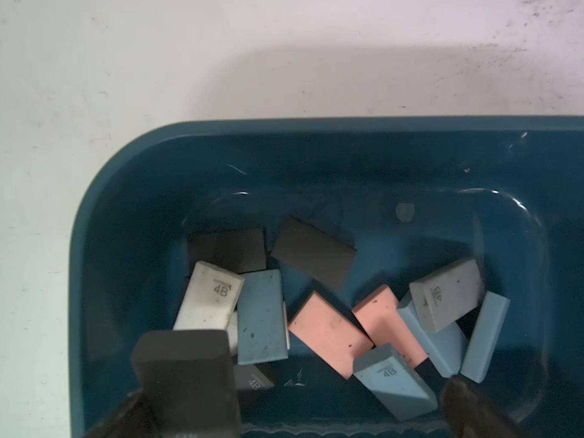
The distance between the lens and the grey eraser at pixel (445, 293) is 15 centimeters.
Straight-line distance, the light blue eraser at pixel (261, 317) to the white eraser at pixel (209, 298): 3 centimeters.
